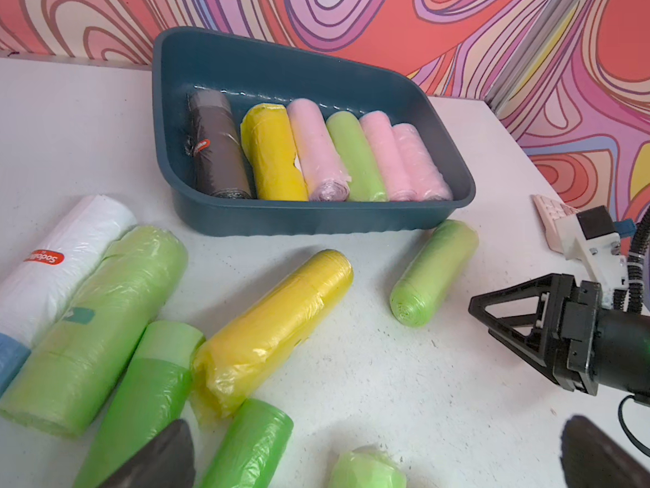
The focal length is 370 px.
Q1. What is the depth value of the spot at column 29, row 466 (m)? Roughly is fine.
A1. 0.26 meters

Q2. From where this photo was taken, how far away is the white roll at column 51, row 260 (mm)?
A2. 288 millimeters

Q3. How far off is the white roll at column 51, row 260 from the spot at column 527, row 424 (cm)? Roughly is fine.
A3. 44 centimeters

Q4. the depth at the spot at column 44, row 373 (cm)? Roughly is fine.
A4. 24 centimeters

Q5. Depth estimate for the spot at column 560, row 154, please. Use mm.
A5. 690 millimeters

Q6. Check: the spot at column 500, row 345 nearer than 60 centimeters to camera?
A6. Yes

